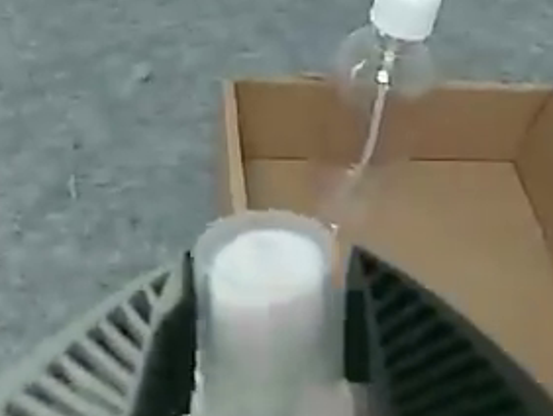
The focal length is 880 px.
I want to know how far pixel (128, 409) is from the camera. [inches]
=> Measured from the camera, pixel (128, 409) is 3.9 inches away.
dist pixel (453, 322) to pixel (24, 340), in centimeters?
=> The straight-line distance between pixel (453, 322) and pixel (24, 340) is 26.4 centimeters.
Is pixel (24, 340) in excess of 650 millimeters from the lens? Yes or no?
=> No
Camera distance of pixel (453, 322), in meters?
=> Looking through the camera, pixel (453, 322) is about 0.113 meters away.
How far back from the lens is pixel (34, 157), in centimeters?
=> Looking through the camera, pixel (34, 157) is about 40.2 centimeters away.
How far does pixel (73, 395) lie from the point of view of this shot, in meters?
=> Relative to the camera, pixel (73, 395) sits at a depth of 0.099 meters.
